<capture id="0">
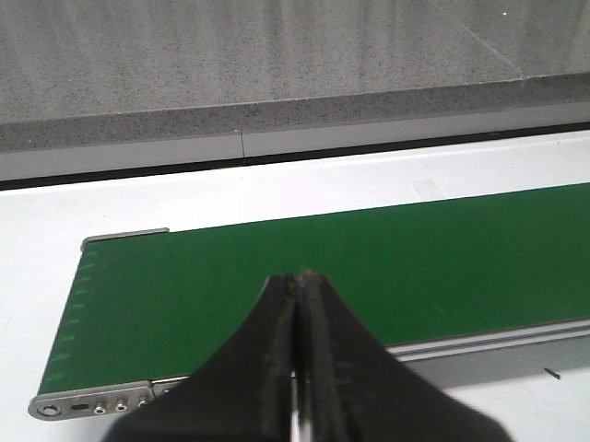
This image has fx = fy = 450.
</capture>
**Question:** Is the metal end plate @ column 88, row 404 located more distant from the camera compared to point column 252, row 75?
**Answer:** no

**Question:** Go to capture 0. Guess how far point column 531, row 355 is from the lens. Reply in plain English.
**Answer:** Maybe 39.1 cm.

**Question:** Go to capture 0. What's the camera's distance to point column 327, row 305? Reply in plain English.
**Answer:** Point column 327, row 305 sits about 9.4 cm away.

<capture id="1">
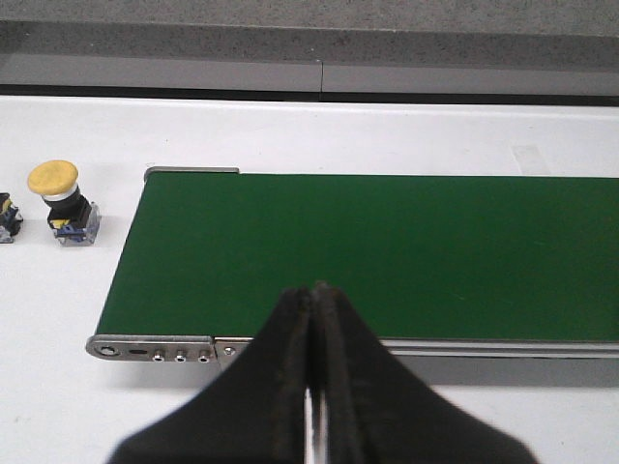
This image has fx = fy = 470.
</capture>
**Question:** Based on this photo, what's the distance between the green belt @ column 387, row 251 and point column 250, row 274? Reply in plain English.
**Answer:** 10.2 cm or so.

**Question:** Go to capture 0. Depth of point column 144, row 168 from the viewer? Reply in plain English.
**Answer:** 61.7 cm.

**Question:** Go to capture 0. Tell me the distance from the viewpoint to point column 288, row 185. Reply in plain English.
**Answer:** It's 59.1 cm away.

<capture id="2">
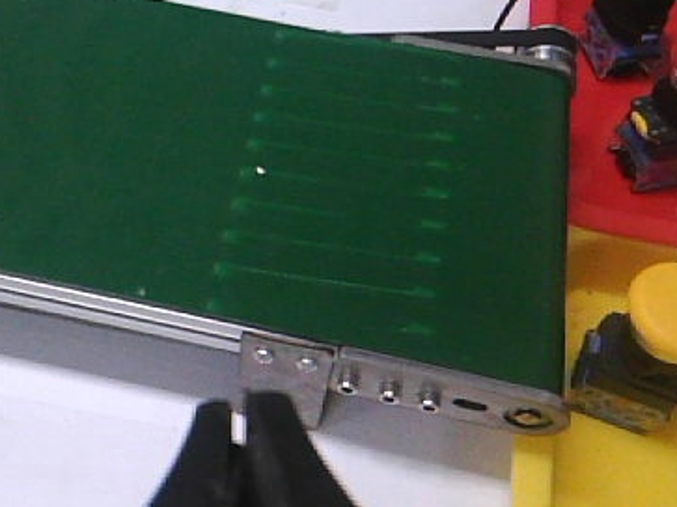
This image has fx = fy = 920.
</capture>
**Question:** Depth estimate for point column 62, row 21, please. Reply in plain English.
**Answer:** Close to 38.0 cm.

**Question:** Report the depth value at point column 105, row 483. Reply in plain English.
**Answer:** About 35.3 cm.

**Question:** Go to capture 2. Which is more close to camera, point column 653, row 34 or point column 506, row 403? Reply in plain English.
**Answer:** Looks like point column 506, row 403.

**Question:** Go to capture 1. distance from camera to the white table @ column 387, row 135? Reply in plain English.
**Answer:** Somewhere near 54.6 cm.

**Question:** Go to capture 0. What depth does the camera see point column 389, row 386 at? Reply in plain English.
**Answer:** 6.6 cm or so.

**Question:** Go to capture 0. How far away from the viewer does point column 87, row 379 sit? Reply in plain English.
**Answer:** It's 31.3 cm away.

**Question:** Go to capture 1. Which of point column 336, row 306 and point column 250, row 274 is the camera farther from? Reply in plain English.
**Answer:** The farther one is point column 250, row 274.

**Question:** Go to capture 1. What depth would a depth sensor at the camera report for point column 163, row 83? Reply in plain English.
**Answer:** It's about 57.3 cm away.

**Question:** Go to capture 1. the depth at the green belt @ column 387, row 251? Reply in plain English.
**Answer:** 35.0 cm or so.

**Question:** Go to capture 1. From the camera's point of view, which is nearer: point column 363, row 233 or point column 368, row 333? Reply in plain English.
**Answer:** Point column 368, row 333.

